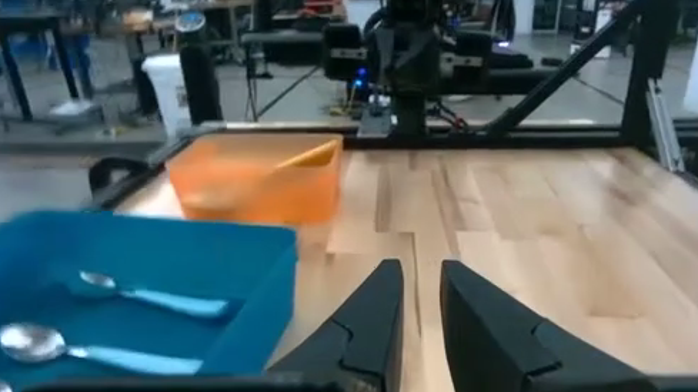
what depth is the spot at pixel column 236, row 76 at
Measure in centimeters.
499.5
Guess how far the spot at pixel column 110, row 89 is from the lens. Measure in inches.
198.8
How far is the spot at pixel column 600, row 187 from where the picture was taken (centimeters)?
57.1
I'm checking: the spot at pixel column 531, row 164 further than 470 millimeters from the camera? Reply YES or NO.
YES
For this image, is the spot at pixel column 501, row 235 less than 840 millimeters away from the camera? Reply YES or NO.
YES
